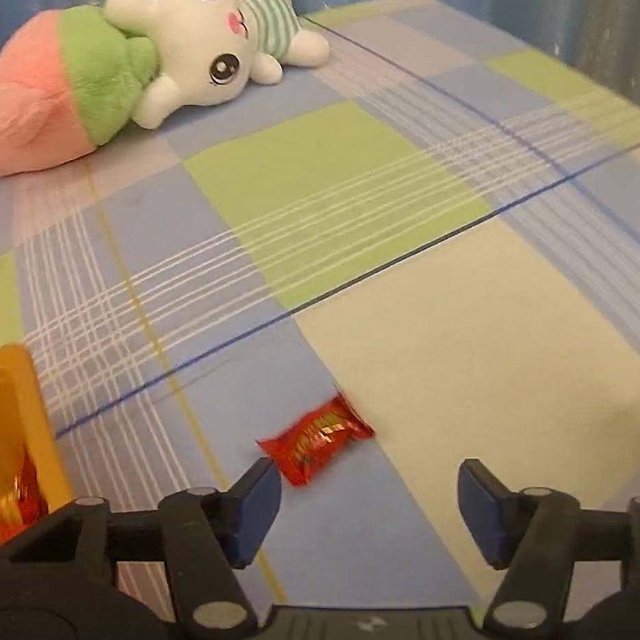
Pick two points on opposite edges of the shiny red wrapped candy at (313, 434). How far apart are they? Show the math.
Real span ≈ 2.4 cm
Edges: (300, 417), (332, 460)
Span in pixels = √((332 - 300)² + (460 - 417)²) = 54 px
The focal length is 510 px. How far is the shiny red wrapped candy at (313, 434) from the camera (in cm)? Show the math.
Depth = focal length × real span / span in pixels = 510 × 2.4 / 54 = 22.7 cm
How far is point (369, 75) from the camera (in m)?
0.43
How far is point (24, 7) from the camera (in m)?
0.43
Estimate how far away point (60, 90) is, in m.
0.29
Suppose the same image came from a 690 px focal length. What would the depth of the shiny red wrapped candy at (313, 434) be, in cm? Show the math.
Depth = focal length × real span / span in pixels = 690 × 2.4 / 54 = 30.7 cm
